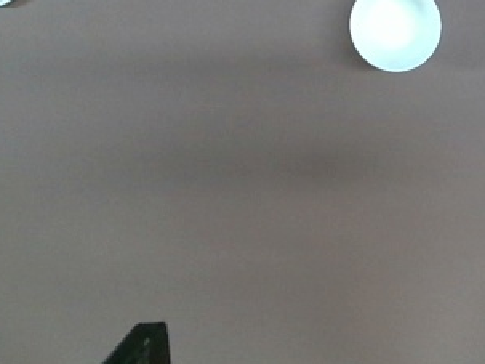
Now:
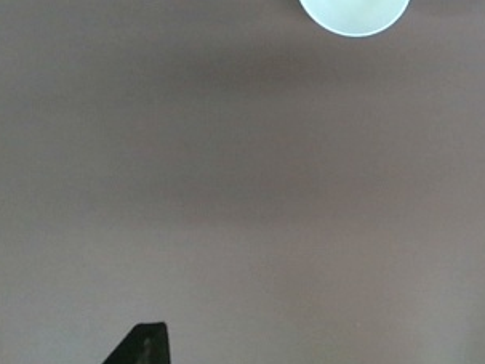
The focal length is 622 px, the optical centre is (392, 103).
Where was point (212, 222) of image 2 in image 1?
[256, 244]
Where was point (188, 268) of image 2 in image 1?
[230, 289]
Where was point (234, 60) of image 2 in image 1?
[290, 99]
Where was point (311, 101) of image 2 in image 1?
[351, 137]
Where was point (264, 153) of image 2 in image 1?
[308, 181]
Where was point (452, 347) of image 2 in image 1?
out of view
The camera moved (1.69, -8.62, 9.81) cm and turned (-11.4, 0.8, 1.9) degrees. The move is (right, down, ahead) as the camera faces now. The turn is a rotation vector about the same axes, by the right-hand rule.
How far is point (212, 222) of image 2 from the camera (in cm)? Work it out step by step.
In image 1: (256, 244)
Lens distortion: small
With the camera's turn undone = (256, 244) rotated by (11.4, -0.8, -1.9) degrees = (253, 123)
Disparity in y = 123 - 222 = -99 px
Pixels from centre = 123 - 103 = 20 px
Depth = (focal length · move down - pixels from centre · move ahead) / disparity = (622 · (-8.62) - 20 · 9.81) / (-99) = (-5361.64 - 196.2) / (-99) = -5557.84 / (-99) = 56.1 cm
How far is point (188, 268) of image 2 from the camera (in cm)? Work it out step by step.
In image 1: (230, 289)
Lens distortion: small
With the camera's turn undone = (230, 289) rotated by (11.4, -0.8, -1.9) degrees = (231, 166)
Disparity in y = 166 - 268 = -102 px
Pixels from centre = 166 - 103 = 63 px
Depth = (focal length · move down - pixels from centre · move ahead) / disparity = (622 · (-8.62) - 63 · 9.81) / (-102) = (-5361.64 - 618.03) / (-102) = -5979.67 / (-102) = 58.6 cm
